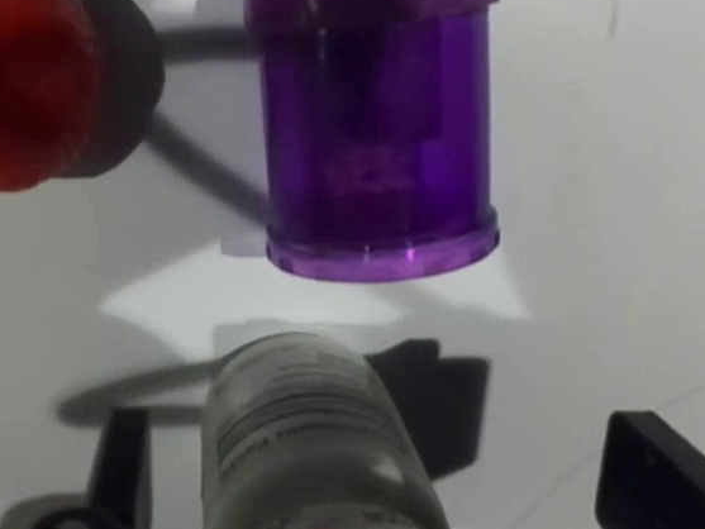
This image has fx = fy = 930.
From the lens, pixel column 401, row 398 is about 23.1 centimetres away.
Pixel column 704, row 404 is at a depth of 24.4 centimetres.
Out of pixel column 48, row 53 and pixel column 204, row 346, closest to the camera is pixel column 48, row 53.
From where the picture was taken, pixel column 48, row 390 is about 21.5 centimetres away.
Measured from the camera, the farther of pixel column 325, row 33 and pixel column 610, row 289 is pixel column 610, row 289.
